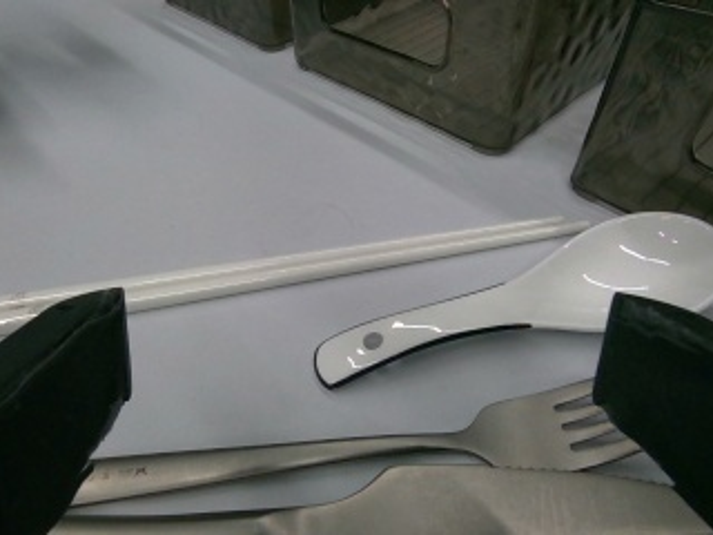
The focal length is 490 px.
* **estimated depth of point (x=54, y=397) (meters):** 0.060
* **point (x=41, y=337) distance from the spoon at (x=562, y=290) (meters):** 0.160
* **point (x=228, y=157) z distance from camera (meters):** 0.241
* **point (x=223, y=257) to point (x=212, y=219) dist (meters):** 0.024
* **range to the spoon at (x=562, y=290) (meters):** 0.175
